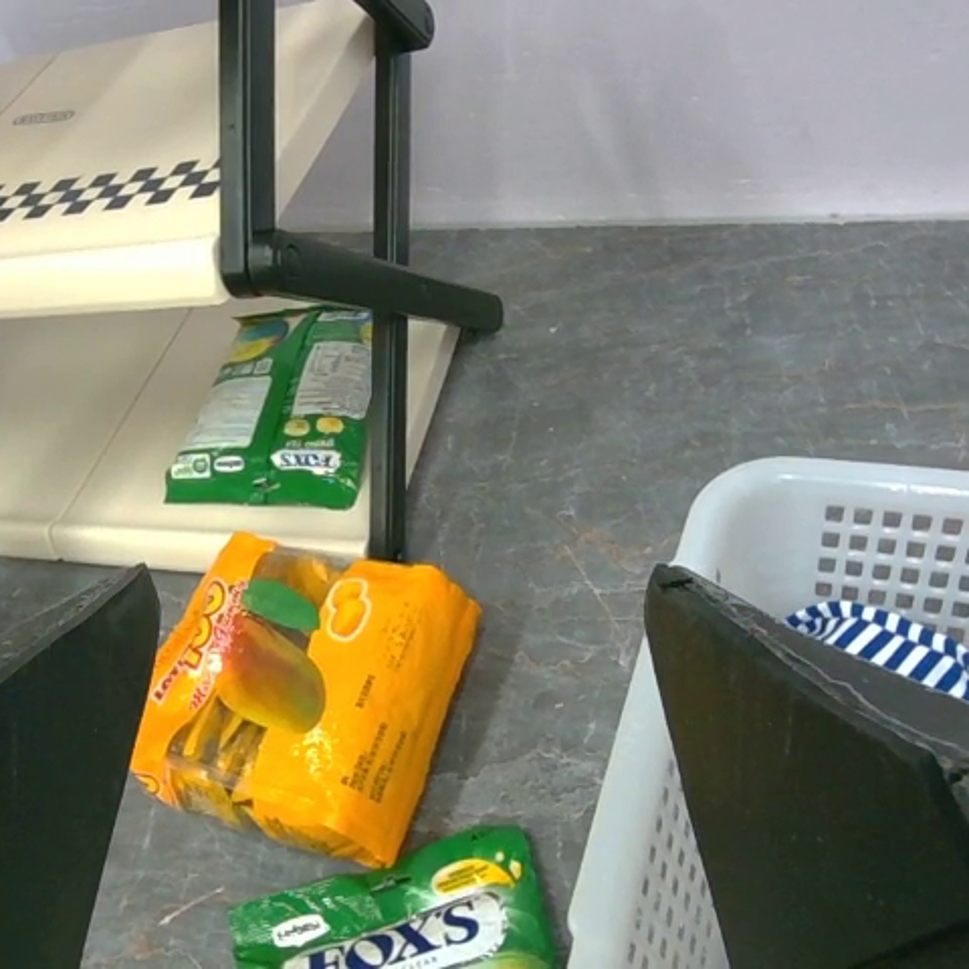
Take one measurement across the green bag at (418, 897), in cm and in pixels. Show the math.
Actual size ≈ 12.1 cm
Opposite edges: (265, 897), (542, 897)
Size in pixels = 542 - 265 = 277 px
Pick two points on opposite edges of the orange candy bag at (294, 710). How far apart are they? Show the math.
Actual size ≈ 12.5 cm
Opposite edges: (257, 829), (342, 563)
Size in pixels = √((342 - 257)² + (829 - 563)²) = 279 px
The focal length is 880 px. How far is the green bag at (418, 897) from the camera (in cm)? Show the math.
Distance from the camera = focal length × actual size / size in pixels = 880 × 12.1 / 277 = 38.4 cm
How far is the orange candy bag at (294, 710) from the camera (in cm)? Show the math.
Distance from the camera = focal length × actual size / size in pixels = 880 × 12.5 / 279 = 39.4 cm
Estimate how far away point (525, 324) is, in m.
0.624
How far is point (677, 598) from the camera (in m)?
0.133
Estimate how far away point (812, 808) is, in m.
0.089
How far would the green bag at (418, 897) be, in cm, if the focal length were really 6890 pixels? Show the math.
Distance from the camera = focal length × actual size / size in pixels = 6890 × 12.1 / 277 = 301.0 cm
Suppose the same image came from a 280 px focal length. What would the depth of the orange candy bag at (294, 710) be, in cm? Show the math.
Distance from the camera = focal length × actual size / size in pixels = 280 × 12.5 / 279 = 12.5 cm
